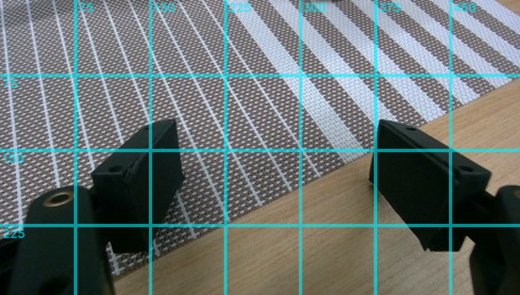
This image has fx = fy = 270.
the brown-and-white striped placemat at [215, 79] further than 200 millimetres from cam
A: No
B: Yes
A
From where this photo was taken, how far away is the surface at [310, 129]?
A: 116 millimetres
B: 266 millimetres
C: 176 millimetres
A
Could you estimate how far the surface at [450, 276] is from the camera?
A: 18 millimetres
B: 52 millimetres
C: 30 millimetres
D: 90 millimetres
D
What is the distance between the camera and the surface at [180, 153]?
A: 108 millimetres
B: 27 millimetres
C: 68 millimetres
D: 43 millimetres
A
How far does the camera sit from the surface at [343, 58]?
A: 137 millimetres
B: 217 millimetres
A
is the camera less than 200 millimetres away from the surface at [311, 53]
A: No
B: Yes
B
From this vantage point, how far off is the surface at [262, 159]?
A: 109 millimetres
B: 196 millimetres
A
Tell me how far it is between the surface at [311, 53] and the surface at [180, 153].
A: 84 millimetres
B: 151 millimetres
A
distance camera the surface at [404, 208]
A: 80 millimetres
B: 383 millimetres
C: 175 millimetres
A
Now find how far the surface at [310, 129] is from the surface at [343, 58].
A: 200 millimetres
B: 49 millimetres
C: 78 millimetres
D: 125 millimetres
B
